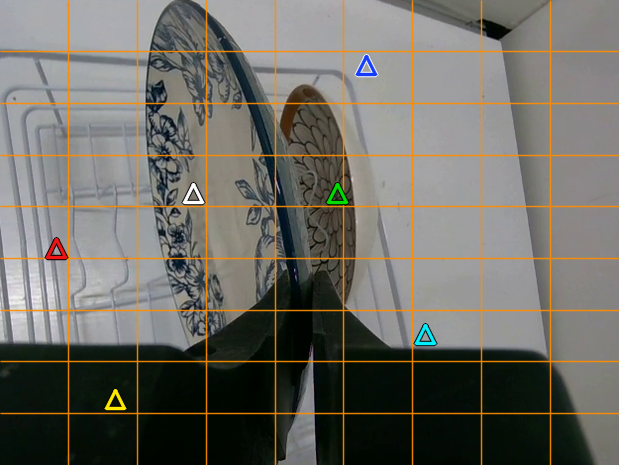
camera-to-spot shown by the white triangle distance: 10.1 inches
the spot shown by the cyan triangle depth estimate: 20.4 inches
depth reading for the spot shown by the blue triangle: 22.0 inches
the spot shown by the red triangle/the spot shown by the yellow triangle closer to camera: the spot shown by the yellow triangle
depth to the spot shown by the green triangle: 14.2 inches
